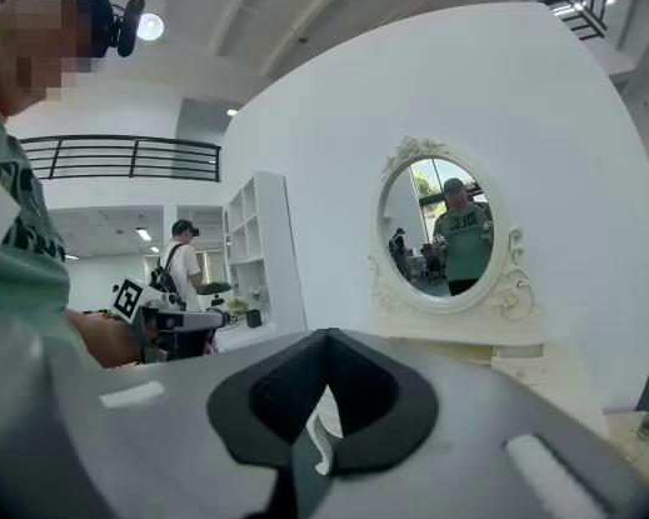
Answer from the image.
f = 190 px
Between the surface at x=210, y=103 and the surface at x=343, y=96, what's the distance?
454.3 centimetres
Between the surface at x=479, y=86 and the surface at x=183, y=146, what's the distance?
444.0 centimetres
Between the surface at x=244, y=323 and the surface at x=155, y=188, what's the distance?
285.9 centimetres
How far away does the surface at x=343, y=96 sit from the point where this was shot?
83.7 centimetres
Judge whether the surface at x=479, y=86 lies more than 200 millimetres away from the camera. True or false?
true
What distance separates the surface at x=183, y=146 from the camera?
282.7 centimetres
